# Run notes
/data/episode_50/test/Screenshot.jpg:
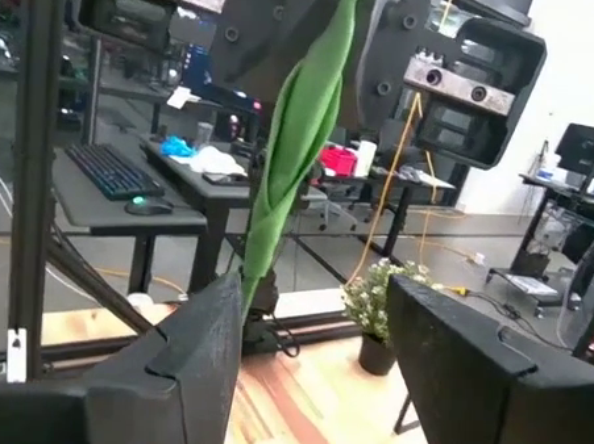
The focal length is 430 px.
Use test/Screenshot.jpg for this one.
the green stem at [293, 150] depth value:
0.110 m.
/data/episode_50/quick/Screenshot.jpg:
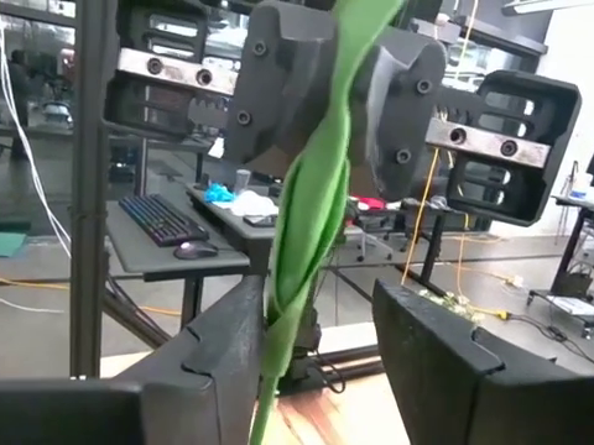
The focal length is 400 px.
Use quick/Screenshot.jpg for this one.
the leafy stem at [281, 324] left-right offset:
Left: 0.012 m.
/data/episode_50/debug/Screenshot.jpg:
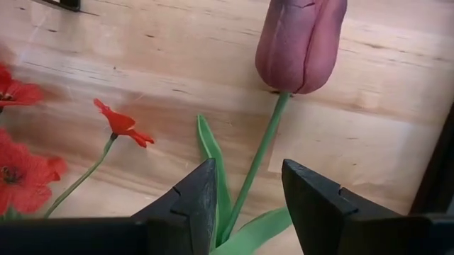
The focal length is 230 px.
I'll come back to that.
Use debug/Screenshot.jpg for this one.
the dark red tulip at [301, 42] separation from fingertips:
0.058 m.
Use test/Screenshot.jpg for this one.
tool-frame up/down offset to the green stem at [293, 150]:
Up: 0.033 m.
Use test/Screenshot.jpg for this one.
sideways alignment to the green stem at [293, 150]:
Left: 0.007 m.
